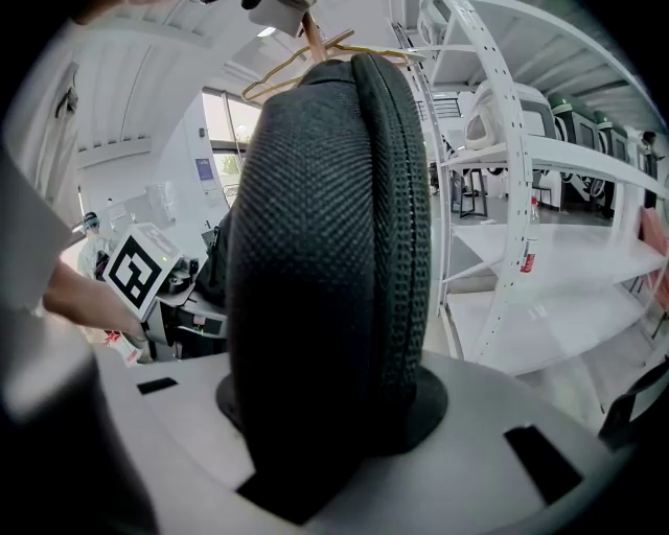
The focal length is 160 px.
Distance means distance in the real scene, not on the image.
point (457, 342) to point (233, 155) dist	500 cm
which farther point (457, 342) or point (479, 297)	Point (479, 297)
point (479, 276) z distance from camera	85 cm
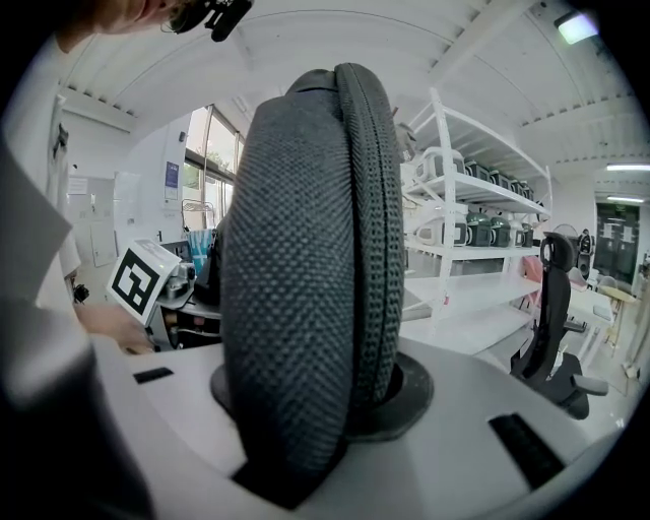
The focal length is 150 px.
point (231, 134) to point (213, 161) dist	155 cm
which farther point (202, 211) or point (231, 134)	Point (231, 134)
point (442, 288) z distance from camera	73 cm
